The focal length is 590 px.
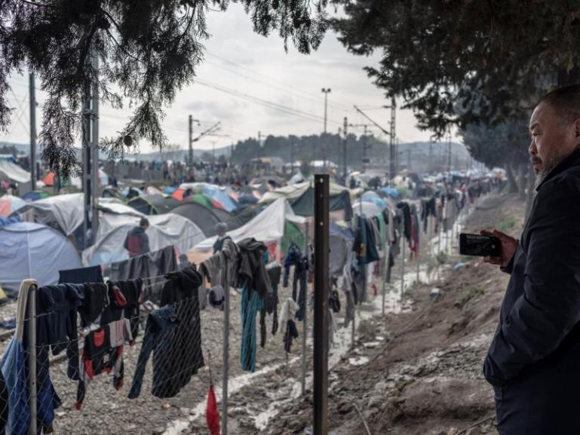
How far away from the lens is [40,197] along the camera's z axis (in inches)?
931

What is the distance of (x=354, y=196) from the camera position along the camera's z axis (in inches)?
1162

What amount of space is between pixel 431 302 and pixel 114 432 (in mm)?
8319

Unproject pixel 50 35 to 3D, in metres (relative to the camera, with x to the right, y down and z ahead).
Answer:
(-1.39, -1.05, 3.40)

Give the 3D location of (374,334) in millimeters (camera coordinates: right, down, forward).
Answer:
(1483, 2053, 10343)

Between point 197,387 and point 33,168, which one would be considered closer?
point 197,387

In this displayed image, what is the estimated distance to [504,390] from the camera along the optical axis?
2.06 m

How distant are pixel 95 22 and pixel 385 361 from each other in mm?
6064

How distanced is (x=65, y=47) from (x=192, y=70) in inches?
29.6

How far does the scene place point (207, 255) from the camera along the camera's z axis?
12694 millimetres

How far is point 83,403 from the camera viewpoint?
6576 mm

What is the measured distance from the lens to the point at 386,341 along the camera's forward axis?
987 centimetres

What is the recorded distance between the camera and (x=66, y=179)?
12.2ft

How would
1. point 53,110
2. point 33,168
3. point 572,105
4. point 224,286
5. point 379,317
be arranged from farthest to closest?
point 33,168 → point 379,317 → point 224,286 → point 53,110 → point 572,105

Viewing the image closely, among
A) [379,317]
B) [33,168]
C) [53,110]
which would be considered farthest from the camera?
[33,168]

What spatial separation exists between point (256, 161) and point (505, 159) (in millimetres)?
37595

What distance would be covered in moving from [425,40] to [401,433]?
13.1 feet

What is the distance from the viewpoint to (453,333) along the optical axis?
875 cm

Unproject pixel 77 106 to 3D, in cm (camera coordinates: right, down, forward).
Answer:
(-127, -66, 350)

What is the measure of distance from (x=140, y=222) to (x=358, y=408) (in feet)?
31.3

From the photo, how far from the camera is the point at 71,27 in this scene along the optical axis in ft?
11.3

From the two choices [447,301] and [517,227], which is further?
[517,227]

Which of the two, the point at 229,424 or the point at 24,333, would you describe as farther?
the point at 229,424
